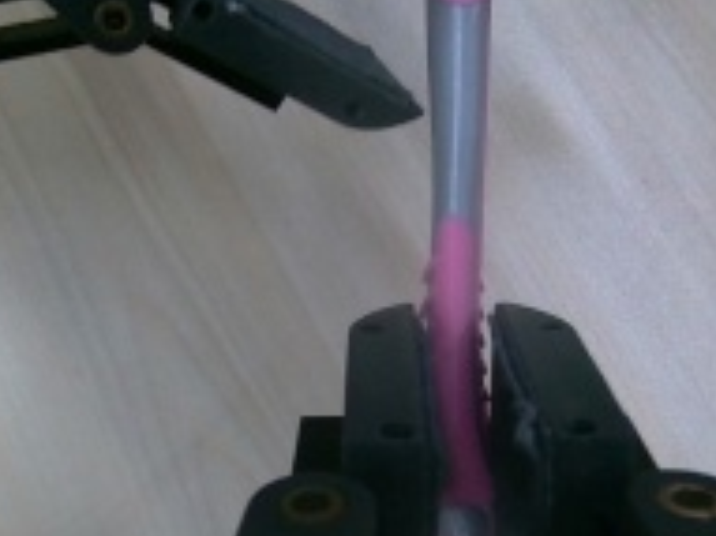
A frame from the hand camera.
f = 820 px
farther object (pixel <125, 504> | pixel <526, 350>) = pixel <125, 504>
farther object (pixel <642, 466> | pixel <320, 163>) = pixel <320, 163>
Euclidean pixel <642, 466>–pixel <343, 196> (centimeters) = 13.4
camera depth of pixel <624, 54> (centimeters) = 19.2
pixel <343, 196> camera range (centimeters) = 19.9
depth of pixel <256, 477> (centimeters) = 19.2
